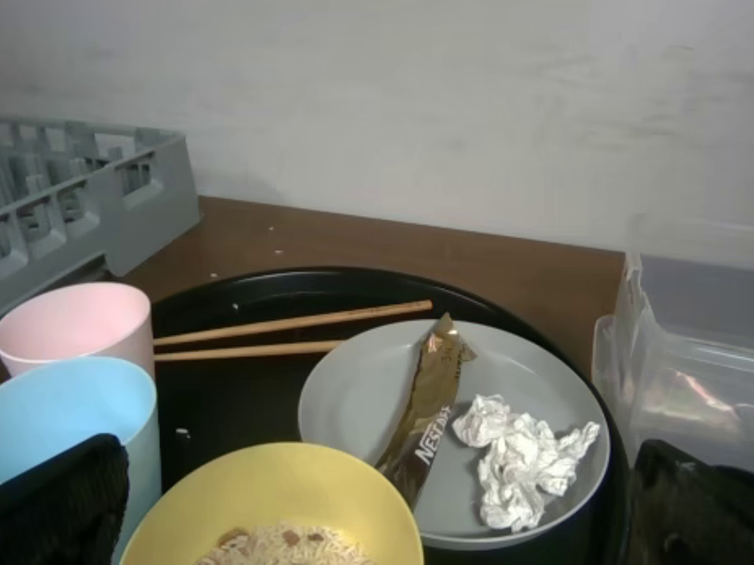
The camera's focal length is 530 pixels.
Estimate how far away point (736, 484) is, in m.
0.073
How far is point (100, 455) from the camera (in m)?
0.086
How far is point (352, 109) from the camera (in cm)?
60.6
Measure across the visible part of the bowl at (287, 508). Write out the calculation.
True span ~ 10.9 cm
Edges: (157, 503), (404, 503)
Apparent span = 404 - 157 = 247 px
